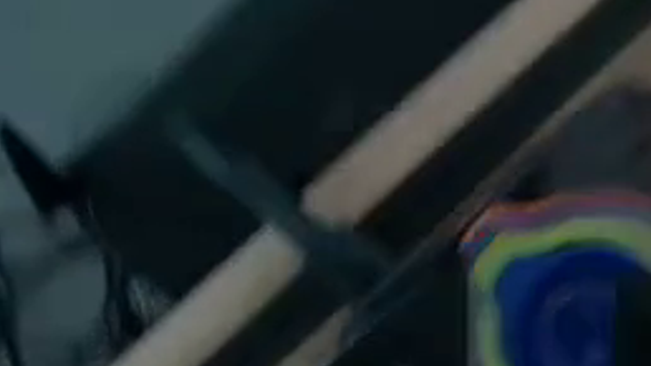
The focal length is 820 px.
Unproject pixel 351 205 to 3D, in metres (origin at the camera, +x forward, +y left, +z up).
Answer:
(0.300, -0.011, -0.008)

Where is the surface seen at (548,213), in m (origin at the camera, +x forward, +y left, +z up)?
(0.231, -0.065, -0.009)

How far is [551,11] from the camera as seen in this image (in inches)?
11.59

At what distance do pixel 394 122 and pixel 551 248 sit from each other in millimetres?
96

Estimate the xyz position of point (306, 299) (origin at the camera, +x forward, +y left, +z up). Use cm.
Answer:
(30.6, 0.5, -4.2)

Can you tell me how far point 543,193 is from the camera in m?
0.233

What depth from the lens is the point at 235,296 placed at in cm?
31.0

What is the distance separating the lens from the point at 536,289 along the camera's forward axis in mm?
229

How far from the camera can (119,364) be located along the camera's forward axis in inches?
12.76

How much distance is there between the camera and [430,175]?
0.300 metres

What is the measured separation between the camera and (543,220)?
0.231m

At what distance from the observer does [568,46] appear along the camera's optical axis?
294mm

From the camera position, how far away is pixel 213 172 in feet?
0.923
